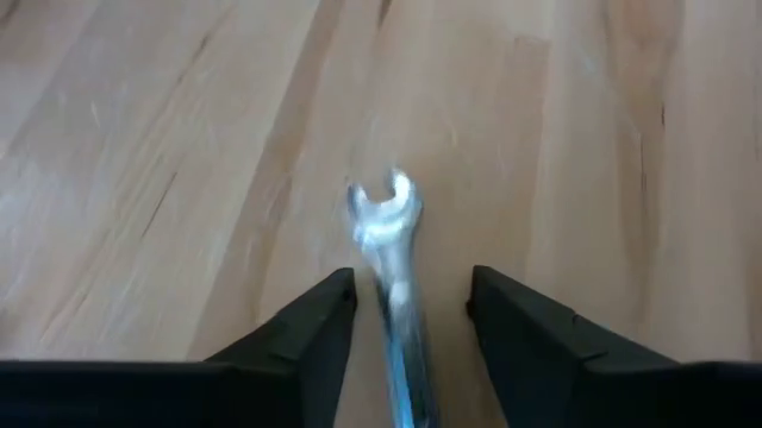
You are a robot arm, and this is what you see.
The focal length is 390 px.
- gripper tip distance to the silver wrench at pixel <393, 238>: 2.2 cm
